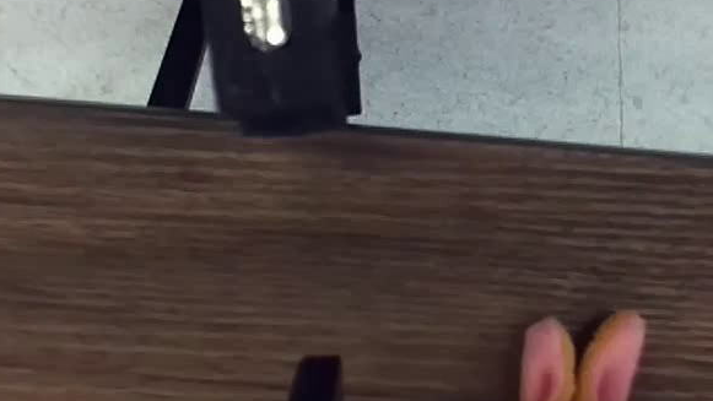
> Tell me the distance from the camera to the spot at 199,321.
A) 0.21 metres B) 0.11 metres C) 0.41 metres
A) 0.21 metres
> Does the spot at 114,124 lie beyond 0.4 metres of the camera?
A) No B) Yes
A) No
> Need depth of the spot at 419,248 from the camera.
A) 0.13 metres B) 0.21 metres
B) 0.21 metres
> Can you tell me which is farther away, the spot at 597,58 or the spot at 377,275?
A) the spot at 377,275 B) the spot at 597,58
B) the spot at 597,58
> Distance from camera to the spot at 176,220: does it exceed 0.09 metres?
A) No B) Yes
B) Yes
